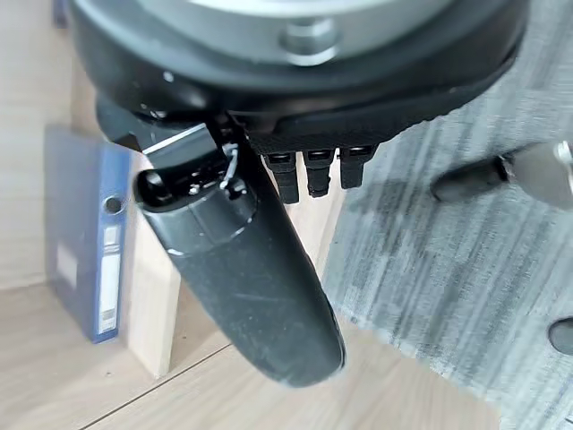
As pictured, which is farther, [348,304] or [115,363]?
[348,304]

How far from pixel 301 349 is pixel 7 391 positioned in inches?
16.34

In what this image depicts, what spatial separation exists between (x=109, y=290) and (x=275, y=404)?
288 mm

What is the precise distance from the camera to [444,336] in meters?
0.62

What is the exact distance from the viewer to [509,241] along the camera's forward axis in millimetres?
562

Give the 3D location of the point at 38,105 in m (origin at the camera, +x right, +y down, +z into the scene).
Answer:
(-0.397, -0.188, 0.433)

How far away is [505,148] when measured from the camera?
53.5 centimetres

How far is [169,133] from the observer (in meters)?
0.06

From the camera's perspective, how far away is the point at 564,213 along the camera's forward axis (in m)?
0.51

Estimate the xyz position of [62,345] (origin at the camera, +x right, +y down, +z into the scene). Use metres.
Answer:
(-0.303, 0.167, 0.367)

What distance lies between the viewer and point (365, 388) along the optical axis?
0.52 meters

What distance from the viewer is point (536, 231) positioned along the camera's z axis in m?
0.54

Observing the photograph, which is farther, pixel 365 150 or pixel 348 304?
pixel 348 304

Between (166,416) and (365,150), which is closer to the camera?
(365,150)

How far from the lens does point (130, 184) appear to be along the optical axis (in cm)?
35.0

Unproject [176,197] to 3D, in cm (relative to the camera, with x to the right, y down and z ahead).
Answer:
(-2.2, -0.5, 5.5)

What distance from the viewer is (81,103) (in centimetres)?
43.1

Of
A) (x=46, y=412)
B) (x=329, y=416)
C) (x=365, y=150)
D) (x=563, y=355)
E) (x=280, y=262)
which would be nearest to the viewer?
(x=280, y=262)

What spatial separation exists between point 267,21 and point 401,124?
0.123ft

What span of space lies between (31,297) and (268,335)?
0.56m

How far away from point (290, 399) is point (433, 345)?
40.0 centimetres

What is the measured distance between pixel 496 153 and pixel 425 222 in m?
0.19

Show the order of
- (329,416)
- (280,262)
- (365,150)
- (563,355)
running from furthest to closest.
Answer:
(563,355), (329,416), (365,150), (280,262)
